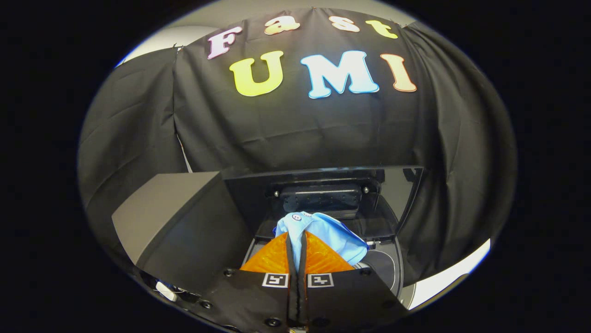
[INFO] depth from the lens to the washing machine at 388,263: 22.5cm.
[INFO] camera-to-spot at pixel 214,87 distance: 66.3cm.
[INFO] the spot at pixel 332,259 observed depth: 8.6cm.
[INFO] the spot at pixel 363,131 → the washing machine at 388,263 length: 66.9cm.
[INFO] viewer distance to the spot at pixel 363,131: 68.9cm.
